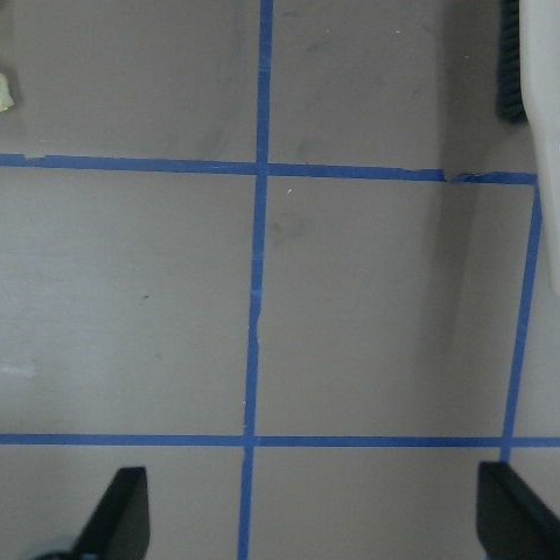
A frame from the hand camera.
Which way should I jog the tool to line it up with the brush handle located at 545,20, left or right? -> Right.
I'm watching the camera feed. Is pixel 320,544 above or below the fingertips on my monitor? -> Below.
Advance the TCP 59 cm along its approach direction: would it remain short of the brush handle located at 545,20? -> No.
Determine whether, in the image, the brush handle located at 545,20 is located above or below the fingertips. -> Above.
